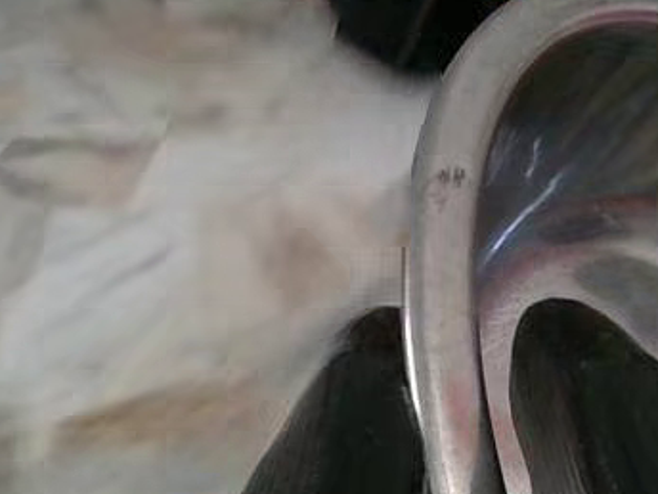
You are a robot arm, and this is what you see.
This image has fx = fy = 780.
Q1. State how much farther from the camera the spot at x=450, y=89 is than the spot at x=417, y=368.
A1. Depth difference is 2.5 centimeters.

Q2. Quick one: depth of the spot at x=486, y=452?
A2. Roughly 7.0 centimeters from the viewpoint.

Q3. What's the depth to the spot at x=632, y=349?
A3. About 7.7 centimeters from the camera.

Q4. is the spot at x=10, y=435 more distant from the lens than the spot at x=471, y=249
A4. Yes.

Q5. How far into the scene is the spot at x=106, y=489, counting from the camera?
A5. Depth: 96.6 centimeters.

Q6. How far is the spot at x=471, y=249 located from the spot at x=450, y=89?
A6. I'd say 2.6 centimeters.

